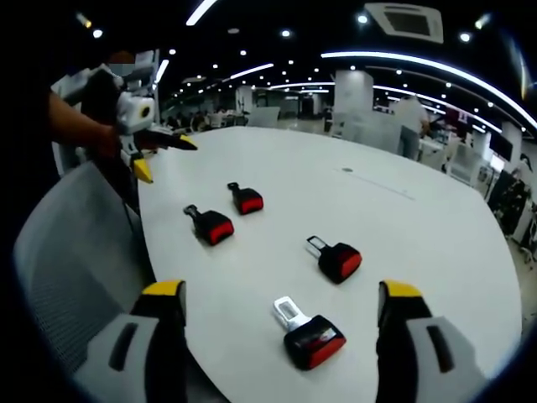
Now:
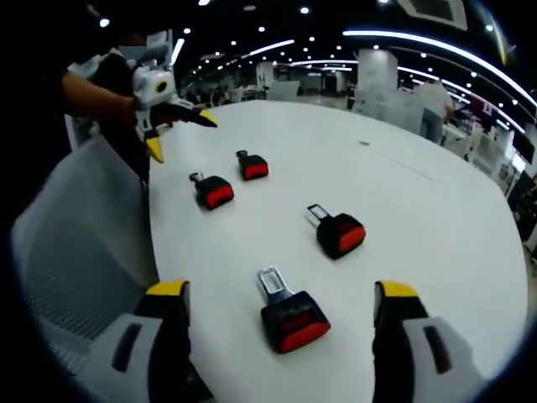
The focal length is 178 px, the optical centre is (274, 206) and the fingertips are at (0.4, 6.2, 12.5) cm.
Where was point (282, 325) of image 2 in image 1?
[307, 346]
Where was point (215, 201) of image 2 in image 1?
[216, 238]
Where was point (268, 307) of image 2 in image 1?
[290, 333]
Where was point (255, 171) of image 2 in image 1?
[251, 205]
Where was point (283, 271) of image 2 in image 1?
[294, 300]
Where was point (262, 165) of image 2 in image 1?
[257, 199]
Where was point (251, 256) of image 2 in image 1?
[261, 289]
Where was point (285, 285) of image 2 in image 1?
[300, 312]
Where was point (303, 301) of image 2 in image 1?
[321, 324]
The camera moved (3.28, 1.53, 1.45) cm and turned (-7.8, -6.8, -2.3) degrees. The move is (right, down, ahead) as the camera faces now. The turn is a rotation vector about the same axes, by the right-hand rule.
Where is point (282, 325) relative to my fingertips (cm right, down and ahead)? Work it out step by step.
In image 1: (307, 346)
Lens distortion: too large to triangulate
Depth ~ 11.6 cm
Right of the camera ~ 0.7 cm
Down from the camera ~ 9.4 cm
Offset = (right, down, depth) - fingertips = (0.7, 9.4, 11.6) - (0.4, 6.2, 12.5) = (0.3, 3.2, -0.9) cm
Is that point where the fingertips would close? no
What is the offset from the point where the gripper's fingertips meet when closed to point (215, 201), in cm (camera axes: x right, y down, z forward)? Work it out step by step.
In image 1: (216, 238)
Lens distortion: small
Without the rotation = (216, 238) rotated by (7.8, 6.8, 2.3) degrees = (239, 211)
Shift in x = 239 - 215 = 24 px
Pixels from centre = 239 - 274 = -35 px
Depth = (focal length * move right - pixels from centre * move ahead) / shift = (178 * 3.28 - (-35) * 1.45) / 24 = (583.84 - (-50.75)) / 24 = 634.59 / 24 = 26.4 cm
Right of the camera ~ -9.2 cm
Down from the camera ~ -0.7 cm
Offset = (right, down, depth) - fingertips = (-9.2, -0.7, 26.4) - (0.4, 6.2, 12.5) = (-9.6, -6.9, 13.9) cm
Is that point where the fingertips would close? no
